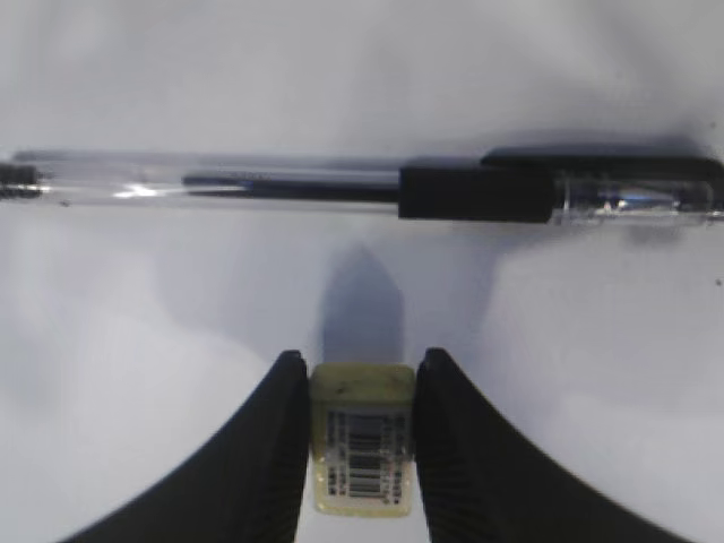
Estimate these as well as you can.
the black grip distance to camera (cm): 11
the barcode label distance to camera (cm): 11
